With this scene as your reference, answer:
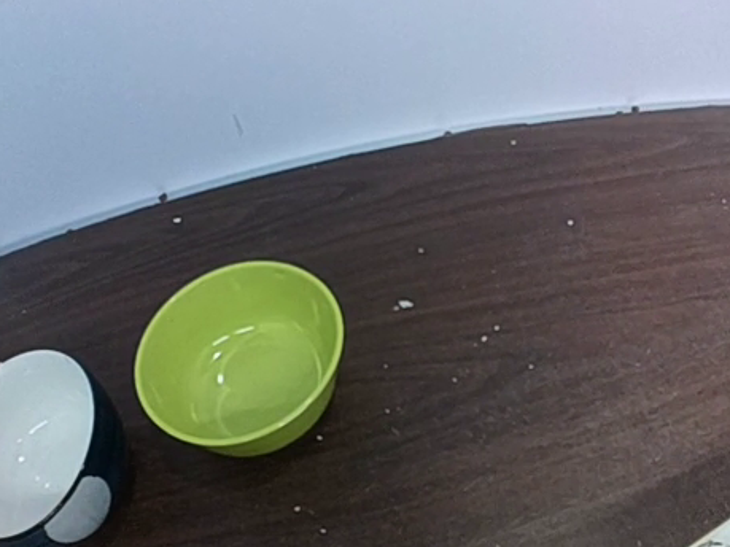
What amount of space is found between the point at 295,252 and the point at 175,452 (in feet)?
0.538

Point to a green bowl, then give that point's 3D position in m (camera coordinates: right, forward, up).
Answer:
(239,356), at (-0.075, 0.308, -0.048)

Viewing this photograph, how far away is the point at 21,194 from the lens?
45.1 centimetres

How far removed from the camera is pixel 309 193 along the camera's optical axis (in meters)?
0.429

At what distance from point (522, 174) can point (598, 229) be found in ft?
0.271

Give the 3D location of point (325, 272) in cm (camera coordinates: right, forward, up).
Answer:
(-2.7, 36.4, 0.1)

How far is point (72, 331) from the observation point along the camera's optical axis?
363 millimetres

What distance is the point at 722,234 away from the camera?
341 millimetres

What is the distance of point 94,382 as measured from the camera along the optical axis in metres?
0.251

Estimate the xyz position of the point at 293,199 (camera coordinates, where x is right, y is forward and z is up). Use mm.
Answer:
(-57, 425, 59)

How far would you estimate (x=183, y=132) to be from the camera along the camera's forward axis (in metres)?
0.449

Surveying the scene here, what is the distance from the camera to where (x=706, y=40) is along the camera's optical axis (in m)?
0.440

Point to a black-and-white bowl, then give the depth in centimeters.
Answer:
(29,449), 26.8 centimeters

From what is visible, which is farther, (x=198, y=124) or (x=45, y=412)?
(x=198, y=124)

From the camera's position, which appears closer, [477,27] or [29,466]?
[29,466]

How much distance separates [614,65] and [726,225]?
201 millimetres

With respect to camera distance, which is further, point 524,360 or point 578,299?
point 578,299

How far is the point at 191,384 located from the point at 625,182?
0.352 metres

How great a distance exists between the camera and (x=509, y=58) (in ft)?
1.453
